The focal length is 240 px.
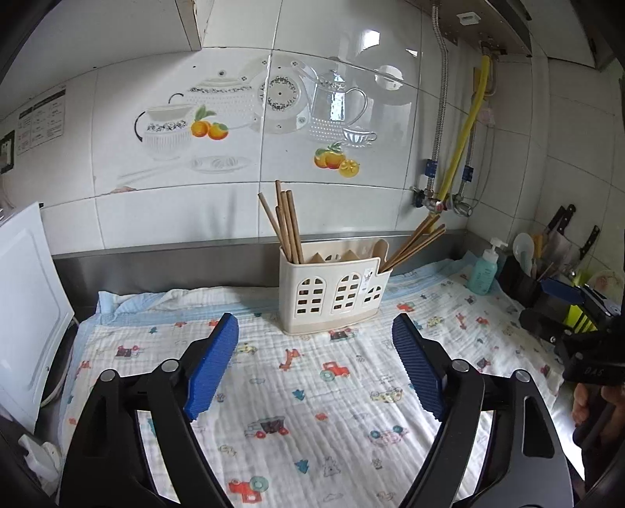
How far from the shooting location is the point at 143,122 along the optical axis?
0.28 metres

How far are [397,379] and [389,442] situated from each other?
11.0cm

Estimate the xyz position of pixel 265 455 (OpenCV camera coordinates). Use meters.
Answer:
(-0.059, 0.236, 0.202)

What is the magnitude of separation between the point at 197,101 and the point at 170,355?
0.41 m

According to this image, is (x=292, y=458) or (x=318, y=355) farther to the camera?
(x=318, y=355)

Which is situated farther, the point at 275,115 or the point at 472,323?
the point at 472,323

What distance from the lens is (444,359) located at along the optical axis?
0.07m

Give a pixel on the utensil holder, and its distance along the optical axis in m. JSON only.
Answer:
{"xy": [334, 289], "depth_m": 0.371}

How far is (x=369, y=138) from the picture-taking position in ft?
1.46

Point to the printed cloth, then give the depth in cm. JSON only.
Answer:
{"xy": [313, 391], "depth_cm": 29.8}

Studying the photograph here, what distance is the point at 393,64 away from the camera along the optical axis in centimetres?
37.8

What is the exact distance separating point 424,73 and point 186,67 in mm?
502

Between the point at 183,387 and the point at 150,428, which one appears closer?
the point at 183,387

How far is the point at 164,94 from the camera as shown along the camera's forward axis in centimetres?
27.5

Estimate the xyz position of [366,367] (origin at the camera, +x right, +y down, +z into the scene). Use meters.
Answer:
(0.080, 0.179, 0.342)

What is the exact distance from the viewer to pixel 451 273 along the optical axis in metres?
0.64

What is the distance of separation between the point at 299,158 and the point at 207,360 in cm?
40.2

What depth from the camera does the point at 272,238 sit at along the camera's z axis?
1.532 ft

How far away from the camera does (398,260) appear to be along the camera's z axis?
390 mm

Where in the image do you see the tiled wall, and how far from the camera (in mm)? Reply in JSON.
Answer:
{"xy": [234, 117], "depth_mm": 344}
